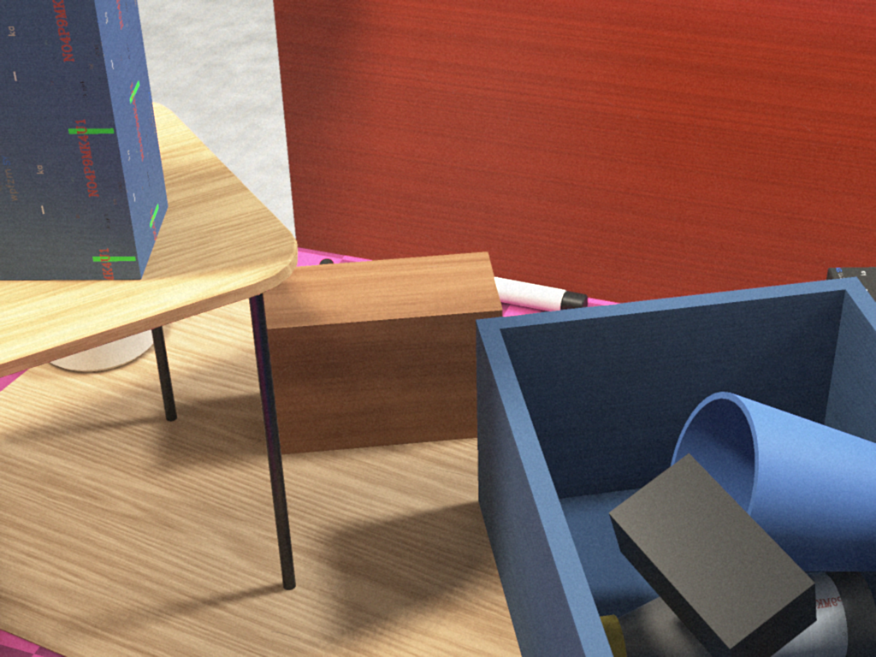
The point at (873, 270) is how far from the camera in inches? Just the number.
33.5
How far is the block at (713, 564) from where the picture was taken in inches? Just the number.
23.0
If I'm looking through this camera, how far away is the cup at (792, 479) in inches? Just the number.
24.8
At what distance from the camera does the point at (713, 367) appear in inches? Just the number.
29.8
